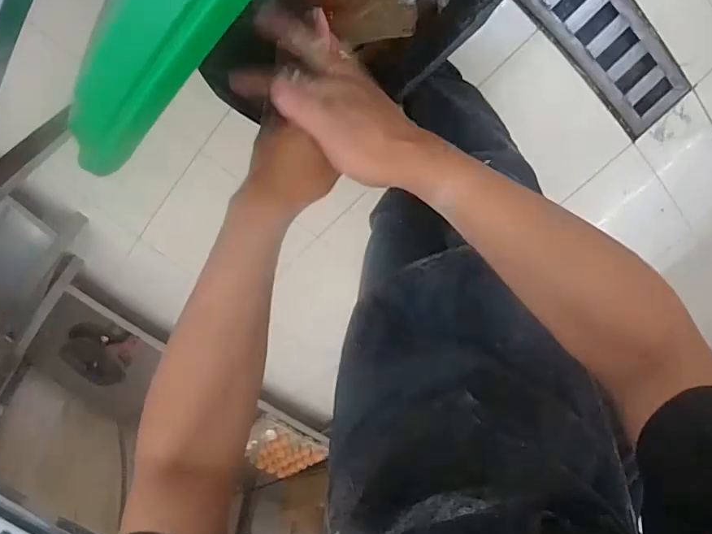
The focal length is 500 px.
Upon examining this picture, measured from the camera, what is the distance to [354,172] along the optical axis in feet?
1.253

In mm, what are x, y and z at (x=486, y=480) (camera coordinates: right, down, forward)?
(127, 208, 442)

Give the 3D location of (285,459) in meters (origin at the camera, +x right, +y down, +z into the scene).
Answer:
(-0.261, 0.749, 1.814)

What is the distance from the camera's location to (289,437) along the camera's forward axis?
178.9 cm

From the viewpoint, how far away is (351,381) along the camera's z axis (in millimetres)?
619

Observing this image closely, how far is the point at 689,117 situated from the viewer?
41.33 inches

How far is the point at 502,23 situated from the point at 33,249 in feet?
4.829

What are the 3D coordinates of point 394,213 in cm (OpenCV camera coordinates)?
(6.4, -8.7, 82.2)

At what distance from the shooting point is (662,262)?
128.9 centimetres

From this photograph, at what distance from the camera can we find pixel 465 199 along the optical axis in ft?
1.264

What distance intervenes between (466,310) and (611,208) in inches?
35.67

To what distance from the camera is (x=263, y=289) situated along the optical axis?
1.382 feet

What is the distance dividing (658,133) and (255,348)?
1190 mm

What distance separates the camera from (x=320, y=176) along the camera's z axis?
0.436 m

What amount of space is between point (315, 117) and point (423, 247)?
40.7 cm

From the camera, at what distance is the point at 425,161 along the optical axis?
380mm
